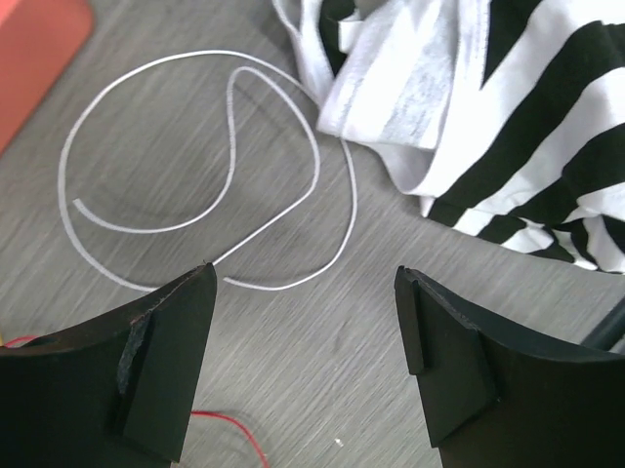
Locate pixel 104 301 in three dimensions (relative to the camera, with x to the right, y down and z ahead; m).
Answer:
(-0.132, 0.043, 0.240)

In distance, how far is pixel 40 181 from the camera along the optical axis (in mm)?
223

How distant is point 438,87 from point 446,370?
0.134 m

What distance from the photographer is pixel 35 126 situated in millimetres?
217

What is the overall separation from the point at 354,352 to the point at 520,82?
0.189 meters

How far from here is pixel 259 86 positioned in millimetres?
225

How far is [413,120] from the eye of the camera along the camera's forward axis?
188mm

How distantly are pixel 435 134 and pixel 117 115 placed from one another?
178 millimetres

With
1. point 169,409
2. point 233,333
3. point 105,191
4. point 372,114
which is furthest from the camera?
point 233,333

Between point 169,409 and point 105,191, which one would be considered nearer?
point 169,409

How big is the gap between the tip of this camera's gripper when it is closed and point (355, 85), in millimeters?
103

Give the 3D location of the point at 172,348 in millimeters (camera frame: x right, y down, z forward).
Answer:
(-39, 32, 105)

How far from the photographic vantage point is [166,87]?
22.0cm

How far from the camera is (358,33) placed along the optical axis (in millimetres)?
200

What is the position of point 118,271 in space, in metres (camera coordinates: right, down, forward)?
(-0.122, 0.024, 0.238)

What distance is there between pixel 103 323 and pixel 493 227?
8.48 inches

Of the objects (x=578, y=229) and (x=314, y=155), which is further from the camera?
(x=314, y=155)

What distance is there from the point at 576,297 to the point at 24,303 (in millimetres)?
372

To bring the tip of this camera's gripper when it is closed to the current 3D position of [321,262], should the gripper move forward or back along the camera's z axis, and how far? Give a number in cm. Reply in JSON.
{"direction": "forward", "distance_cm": 10.0}

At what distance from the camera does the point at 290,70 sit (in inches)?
8.88

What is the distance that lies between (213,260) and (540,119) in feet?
0.631

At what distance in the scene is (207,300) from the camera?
0.452 ft

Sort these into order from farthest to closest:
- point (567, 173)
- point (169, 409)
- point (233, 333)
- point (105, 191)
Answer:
point (233, 333), point (105, 191), point (567, 173), point (169, 409)

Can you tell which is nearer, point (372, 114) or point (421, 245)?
point (372, 114)

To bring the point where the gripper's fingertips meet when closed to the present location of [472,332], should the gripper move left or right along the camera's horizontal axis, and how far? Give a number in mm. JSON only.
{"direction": "right", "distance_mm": 38}

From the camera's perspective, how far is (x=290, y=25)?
0.196 m

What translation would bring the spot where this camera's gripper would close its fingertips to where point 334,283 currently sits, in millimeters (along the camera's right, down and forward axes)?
(16, 15, 104)
